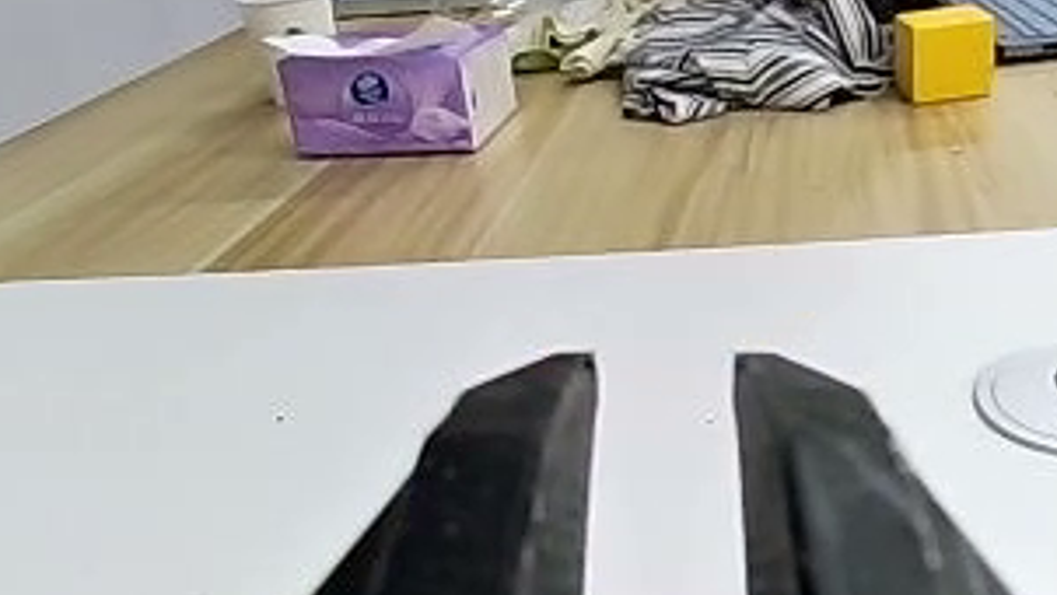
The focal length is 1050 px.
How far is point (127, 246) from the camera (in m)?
0.554
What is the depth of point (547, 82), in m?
0.745
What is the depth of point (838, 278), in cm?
41.1
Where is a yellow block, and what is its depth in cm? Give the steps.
Location: (943, 50)
Edges: (897, 56), (995, 56)
Apparent size = 995 − 897 = 98 px
Actual size ≈ 5.6 cm
Depth = focal length × actual size / apparent size = 1050 × 5.6 / 98 = 60.0 cm
